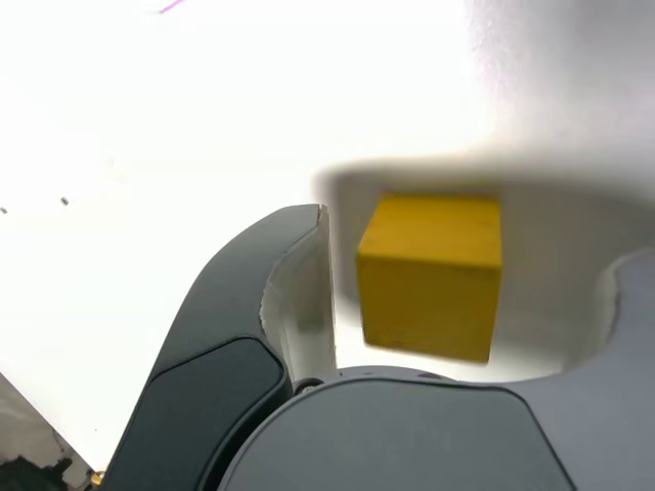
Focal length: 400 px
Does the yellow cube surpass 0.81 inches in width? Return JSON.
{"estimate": true}
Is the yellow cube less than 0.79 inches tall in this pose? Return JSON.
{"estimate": false}
